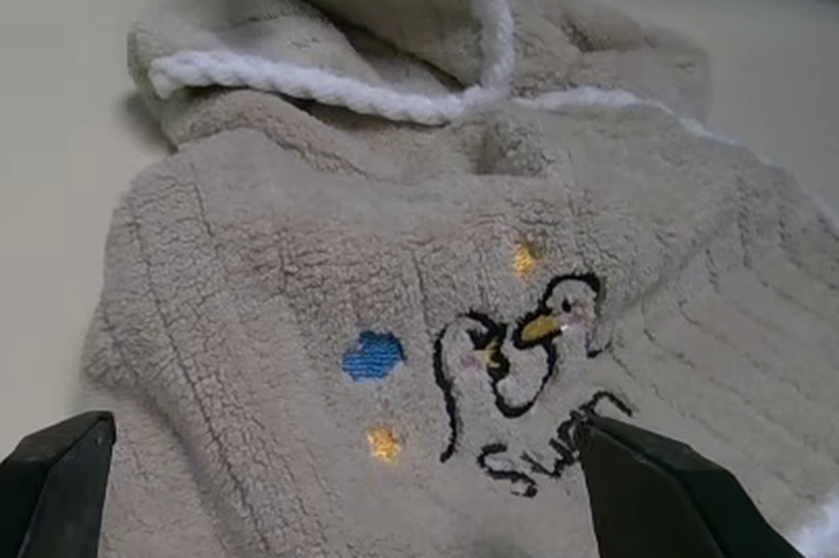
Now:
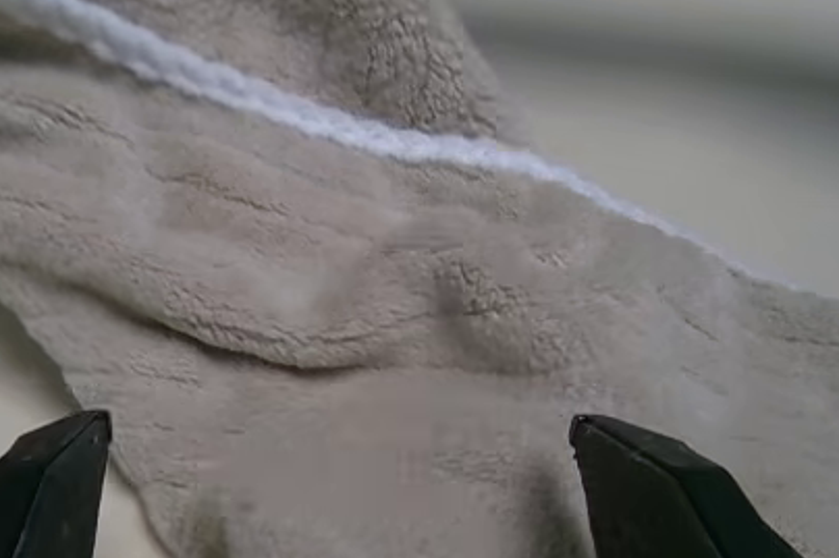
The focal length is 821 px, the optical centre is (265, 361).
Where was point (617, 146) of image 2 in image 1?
out of view
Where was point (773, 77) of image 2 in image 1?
out of view
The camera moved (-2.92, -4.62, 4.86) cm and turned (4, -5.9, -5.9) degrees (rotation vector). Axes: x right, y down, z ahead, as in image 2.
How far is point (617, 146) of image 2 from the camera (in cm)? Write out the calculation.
Same point in image 1: out of view, so can't triangulate
Depth ≈ 29.3 cm
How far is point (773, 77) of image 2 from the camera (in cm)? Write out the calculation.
Same point in image 1: out of view, so can't triangulate
Depth ≈ 33.3 cm
